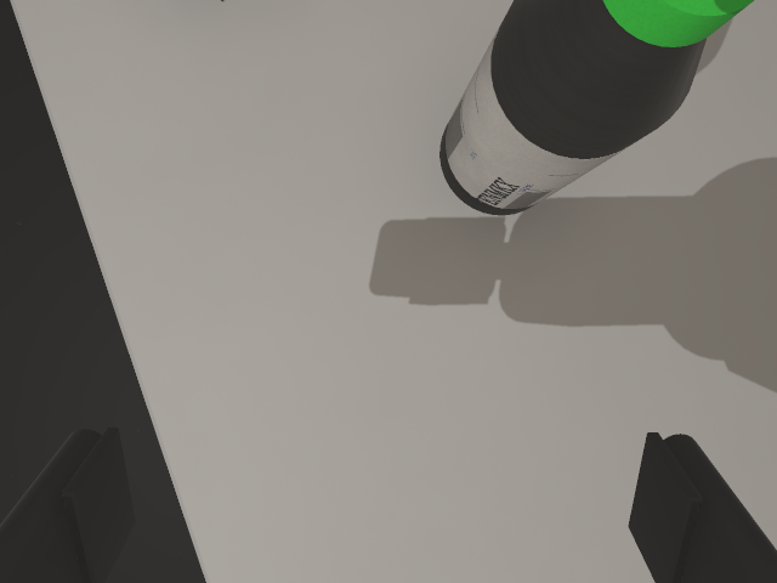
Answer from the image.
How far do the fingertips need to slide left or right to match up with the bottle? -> right by 4.4 cm
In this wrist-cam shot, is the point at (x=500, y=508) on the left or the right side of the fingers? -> right
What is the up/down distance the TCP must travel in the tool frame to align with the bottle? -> up by 7.0 cm
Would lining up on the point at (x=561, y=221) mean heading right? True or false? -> true
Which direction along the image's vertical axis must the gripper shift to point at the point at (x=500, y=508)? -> down
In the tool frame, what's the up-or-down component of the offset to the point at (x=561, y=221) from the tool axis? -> up by 0.9 cm
